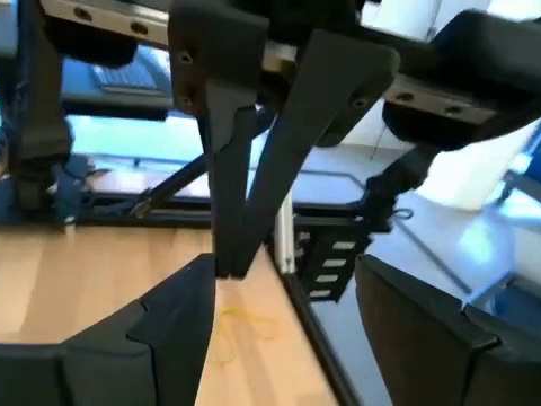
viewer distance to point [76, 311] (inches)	15.9
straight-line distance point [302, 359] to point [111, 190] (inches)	15.6
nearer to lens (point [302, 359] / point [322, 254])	point [302, 359]
